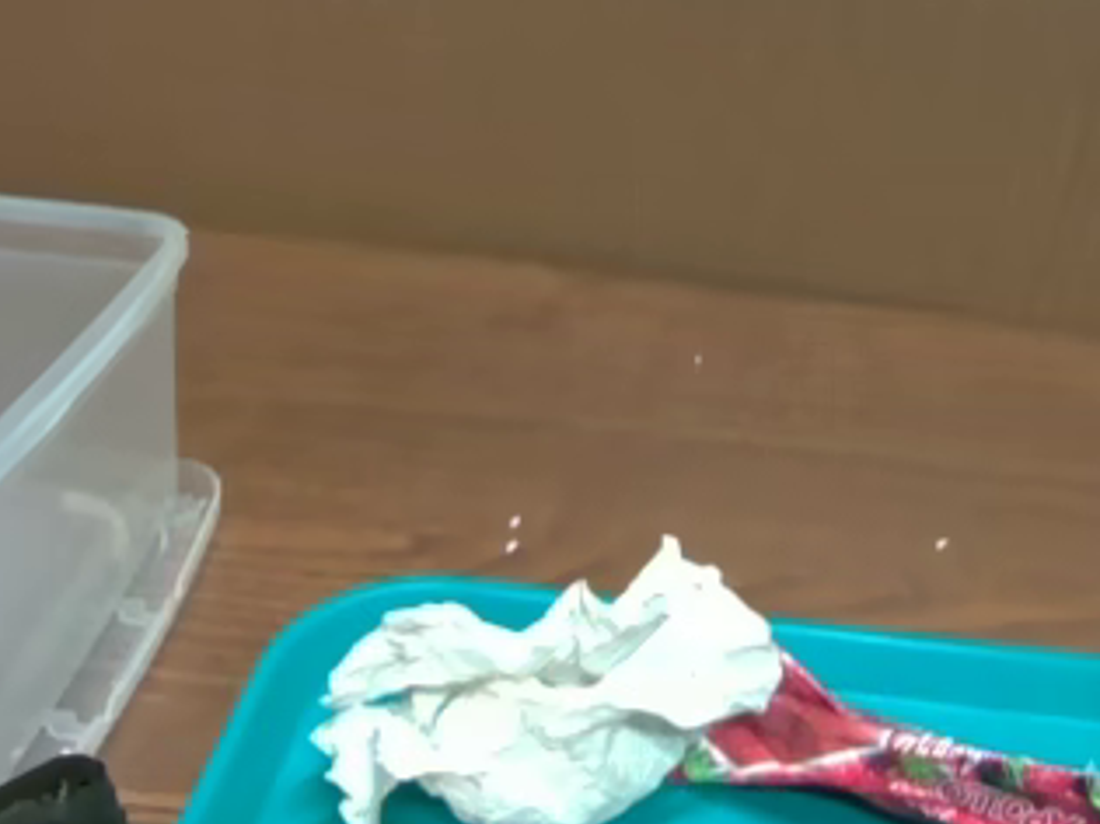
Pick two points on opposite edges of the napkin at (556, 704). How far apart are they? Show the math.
Physical size ≈ 11.1 cm
Edge pixels: (330, 764), (772, 647)
Size in pixels = √((772 − 330)² + (764 − 647)²) = 457 px
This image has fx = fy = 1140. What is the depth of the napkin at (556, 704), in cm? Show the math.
Depth = focal length × physical size / size in pixels = 1140 × 11.1 / 457 = 27.7 cm
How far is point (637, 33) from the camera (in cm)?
55.8
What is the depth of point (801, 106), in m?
0.573
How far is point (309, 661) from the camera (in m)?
0.323
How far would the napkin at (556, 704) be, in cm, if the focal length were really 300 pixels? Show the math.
Depth = focal length × physical size / size in pixels = 300 × 11.1 / 457 = 7.3 cm
